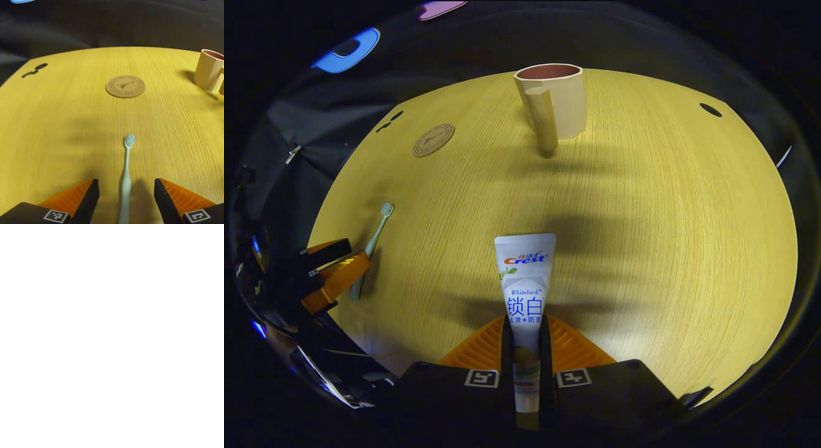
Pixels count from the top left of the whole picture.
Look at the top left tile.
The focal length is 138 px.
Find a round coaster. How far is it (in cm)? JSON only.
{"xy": [126, 86], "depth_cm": 30.6}
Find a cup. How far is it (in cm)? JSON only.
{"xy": [214, 77], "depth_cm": 26.9}
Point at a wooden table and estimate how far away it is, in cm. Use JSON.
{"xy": [31, 142], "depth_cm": 19.1}
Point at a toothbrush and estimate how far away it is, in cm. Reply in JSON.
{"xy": [124, 187], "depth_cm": 15.0}
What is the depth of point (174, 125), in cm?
22.8
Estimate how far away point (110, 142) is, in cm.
20.1
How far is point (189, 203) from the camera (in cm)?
8.4
